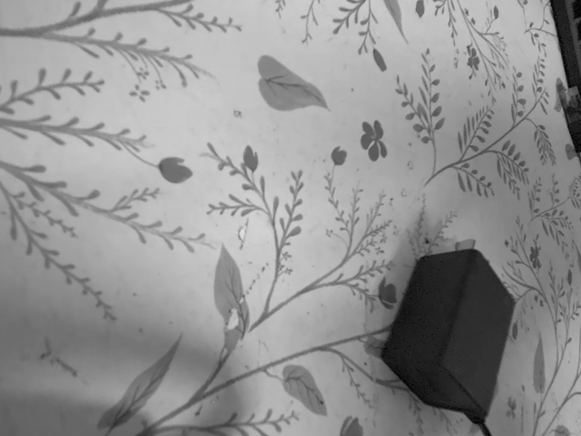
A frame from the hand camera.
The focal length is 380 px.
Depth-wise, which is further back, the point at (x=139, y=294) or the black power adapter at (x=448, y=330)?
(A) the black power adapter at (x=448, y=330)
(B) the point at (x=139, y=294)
(A)

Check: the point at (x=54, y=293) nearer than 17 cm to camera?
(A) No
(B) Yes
(B)

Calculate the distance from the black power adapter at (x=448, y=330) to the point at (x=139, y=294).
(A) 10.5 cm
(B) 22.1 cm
(A)

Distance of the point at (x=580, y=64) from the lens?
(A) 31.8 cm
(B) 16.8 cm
(A)

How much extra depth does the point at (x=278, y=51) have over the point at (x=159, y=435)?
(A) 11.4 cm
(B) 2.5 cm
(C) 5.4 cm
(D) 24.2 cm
(C)

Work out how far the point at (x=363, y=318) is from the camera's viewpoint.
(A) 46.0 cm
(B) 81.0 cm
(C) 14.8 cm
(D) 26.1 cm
(C)

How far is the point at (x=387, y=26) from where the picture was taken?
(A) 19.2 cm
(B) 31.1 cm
(A)

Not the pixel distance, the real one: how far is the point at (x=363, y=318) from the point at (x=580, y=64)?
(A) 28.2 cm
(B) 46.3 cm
(A)

